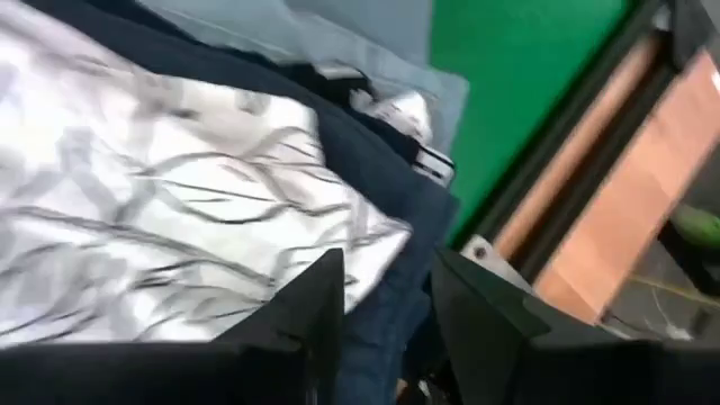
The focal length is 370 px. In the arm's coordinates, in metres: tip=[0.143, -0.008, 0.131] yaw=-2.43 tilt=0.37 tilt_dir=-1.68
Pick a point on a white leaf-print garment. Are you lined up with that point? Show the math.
White leaf-print garment: pixel (170, 226)
Spot straight below the gripper: (353, 235)
Offset right in the picture ≈ -0.070 m
Offset up in the picture ≈ 0.006 m
Picture right, in the arm's axes = (cos(yaw), sin(yaw)) = (cos(-2.43), sin(-2.43)) = (-0.757, -0.653)
Picture up, in the arm's axes = (-sin(yaw), cos(yaw)) = (0.653, -0.757)
Move = offset right * picture right + offset up * picture up = -0.070 * (-0.757, -0.653) + 0.006 * (0.653, -0.757) = (0.057, 0.041) m
Target = tip + move = (0.143, -0.008) + (0.057, 0.041) = (0.200, 0.033) m
Length of the move = sqrt(0.057^2 + 0.041^2) = 0.070 m
Lined up (within 0.02 m)? 0.070 >= 0.02, so no
